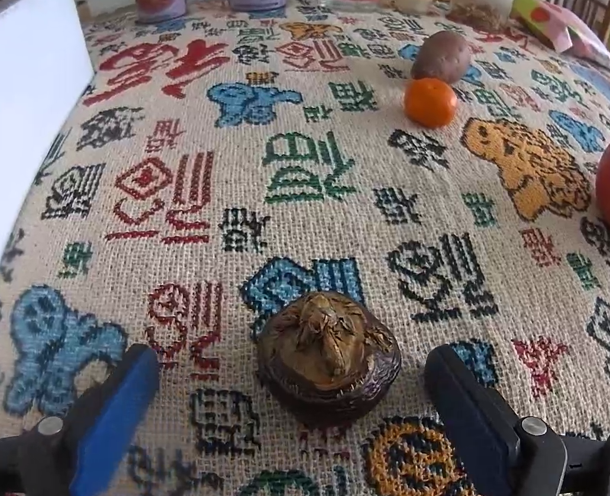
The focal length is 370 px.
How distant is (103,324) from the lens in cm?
12.2

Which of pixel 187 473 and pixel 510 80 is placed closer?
pixel 187 473

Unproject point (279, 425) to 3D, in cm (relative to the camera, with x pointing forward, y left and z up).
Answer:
(10.4, 0.8, -5.5)

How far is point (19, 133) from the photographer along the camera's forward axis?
6.06 inches

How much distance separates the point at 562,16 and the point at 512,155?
0.382 metres

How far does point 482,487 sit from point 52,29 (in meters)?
0.318

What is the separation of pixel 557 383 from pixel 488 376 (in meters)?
0.033

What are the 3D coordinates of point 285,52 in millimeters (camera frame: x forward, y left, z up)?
(269, 15, 159)

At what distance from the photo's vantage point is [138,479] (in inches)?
3.51

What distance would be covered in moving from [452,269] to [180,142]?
0.504 ft

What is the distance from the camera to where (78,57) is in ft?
0.725

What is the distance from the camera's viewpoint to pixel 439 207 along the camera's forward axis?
6.34 inches

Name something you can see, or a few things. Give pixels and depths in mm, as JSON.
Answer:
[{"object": "patterned tablecloth", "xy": [235, 190], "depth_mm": 166}, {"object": "dark brown mangosteen", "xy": [329, 362], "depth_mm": 90}, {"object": "mandarin", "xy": [431, 102], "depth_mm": 191}, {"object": "brown oval fruit", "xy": [439, 57], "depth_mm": 215}]

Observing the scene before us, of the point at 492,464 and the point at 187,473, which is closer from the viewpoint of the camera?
the point at 492,464

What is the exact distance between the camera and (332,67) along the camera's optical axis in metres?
0.249

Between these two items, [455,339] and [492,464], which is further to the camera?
[455,339]

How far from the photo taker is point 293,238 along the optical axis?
0.490ft

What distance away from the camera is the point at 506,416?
71 millimetres
